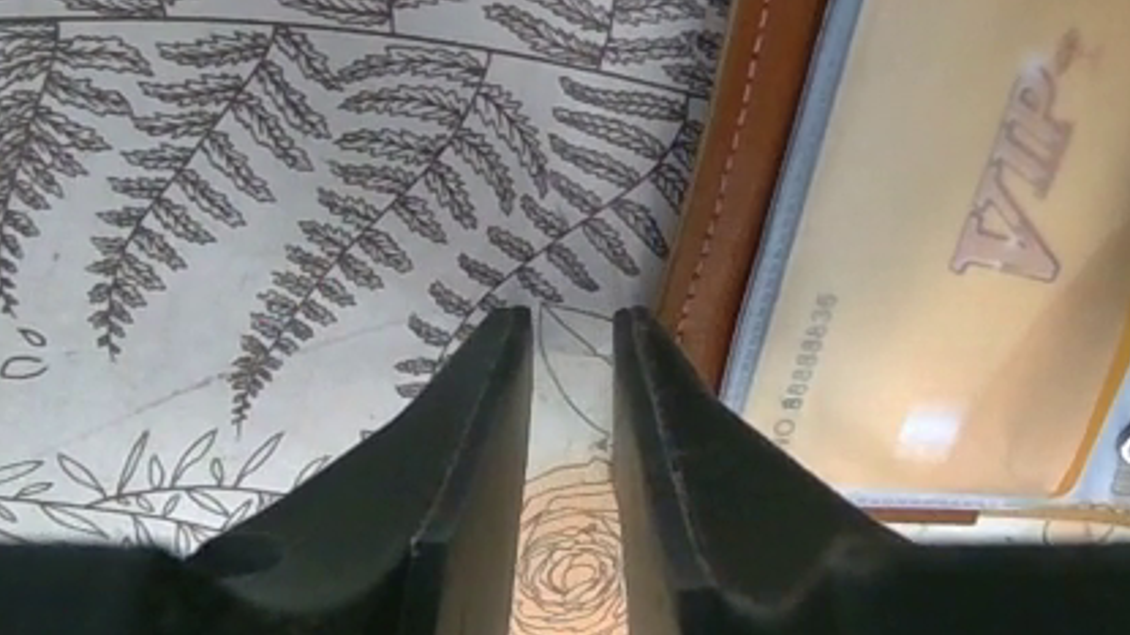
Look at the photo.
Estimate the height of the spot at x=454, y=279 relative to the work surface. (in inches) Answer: Roughly 0.0 in.
